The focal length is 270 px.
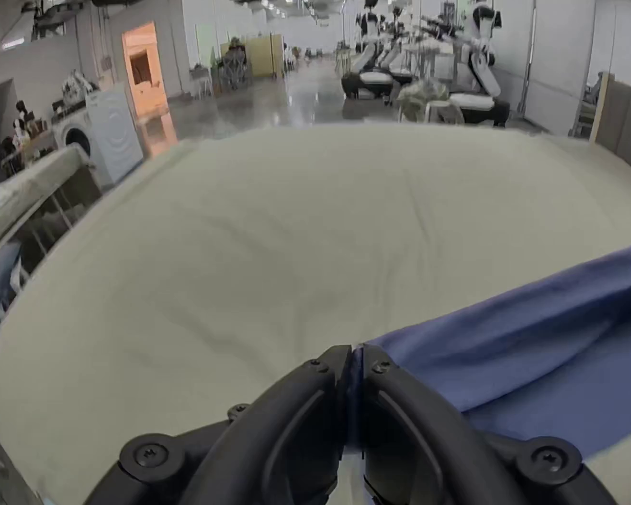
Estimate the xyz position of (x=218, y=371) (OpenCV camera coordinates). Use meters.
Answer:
(-0.109, 0.131, 0.274)

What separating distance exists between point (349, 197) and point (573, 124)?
9.860ft

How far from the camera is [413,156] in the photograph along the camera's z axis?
0.638 m

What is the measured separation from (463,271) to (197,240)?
1.427 ft

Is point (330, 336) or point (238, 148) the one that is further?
point (238, 148)

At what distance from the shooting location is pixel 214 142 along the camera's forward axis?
0.912 meters

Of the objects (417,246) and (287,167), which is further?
(287,167)

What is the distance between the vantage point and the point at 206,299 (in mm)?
354

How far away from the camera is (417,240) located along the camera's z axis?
0.398 m

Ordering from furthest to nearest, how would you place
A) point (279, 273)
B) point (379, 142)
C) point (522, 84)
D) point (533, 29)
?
point (522, 84) → point (533, 29) → point (379, 142) → point (279, 273)

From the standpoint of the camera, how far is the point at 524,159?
613 millimetres

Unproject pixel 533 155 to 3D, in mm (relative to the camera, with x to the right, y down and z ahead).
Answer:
(678, -298, 628)

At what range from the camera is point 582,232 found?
353 millimetres

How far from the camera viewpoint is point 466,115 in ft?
6.513

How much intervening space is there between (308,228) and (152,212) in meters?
0.392

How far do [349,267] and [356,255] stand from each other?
0.089 ft

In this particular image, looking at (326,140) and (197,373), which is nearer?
(197,373)

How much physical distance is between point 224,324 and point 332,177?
0.389 meters

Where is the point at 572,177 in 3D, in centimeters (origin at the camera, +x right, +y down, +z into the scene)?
(72.4, -20.2, 51.4)

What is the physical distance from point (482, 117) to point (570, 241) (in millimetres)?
2275

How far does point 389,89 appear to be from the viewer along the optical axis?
3154 millimetres

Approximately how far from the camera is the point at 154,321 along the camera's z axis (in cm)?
33.2

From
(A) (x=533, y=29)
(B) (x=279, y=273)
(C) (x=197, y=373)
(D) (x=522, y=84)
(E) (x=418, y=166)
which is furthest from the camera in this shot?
(D) (x=522, y=84)
